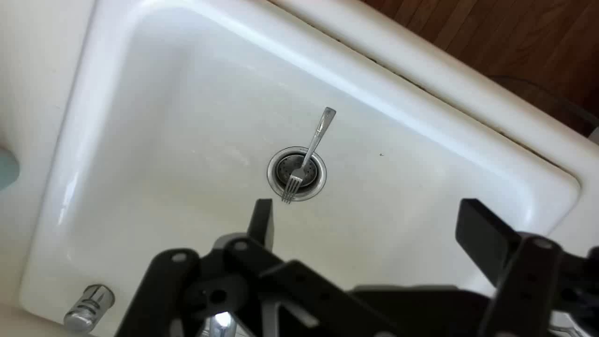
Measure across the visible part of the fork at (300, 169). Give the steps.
Physical size ≈ 20.8 cm
Opposite edges: (284, 202), (332, 109)
Size in the image = √((332 - 284)² + (202 - 109)²) = 105 px
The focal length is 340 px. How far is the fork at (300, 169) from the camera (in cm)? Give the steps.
Depth = focal length × physical size / size in the image = 340 × 20.8 / 105 = 67.4 cm
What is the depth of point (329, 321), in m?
0.074
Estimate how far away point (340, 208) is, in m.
0.699
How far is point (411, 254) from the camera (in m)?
0.706
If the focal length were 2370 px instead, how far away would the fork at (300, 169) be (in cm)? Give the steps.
Depth = focal length × physical size / size in the image = 2370 × 20.8 / 105 = 469.5 cm
